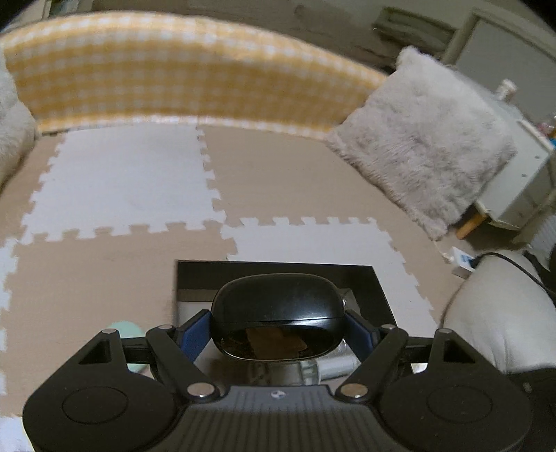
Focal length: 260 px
Input: From the camera's viewpoint, is the spot at (x=319, y=285) closer in than the spot at (x=369, y=256)?
A) Yes
B) No
Output: A
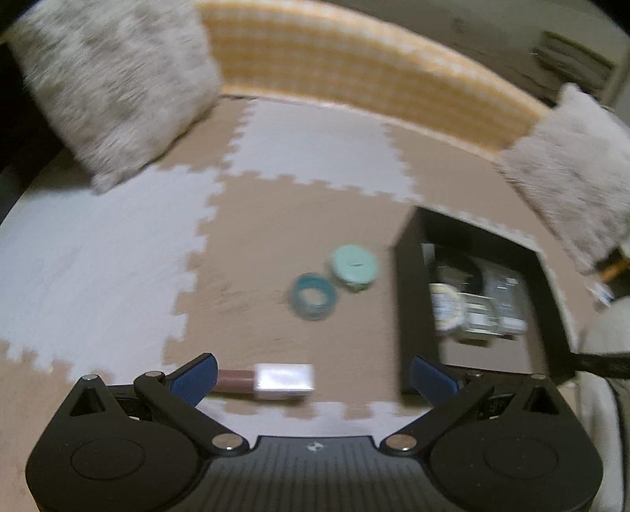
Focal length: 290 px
Input: From the camera's viewpoint, is the spot at (x=330, y=185) closer in than the spot at (x=377, y=459)?
A) No
B) Yes
Output: A
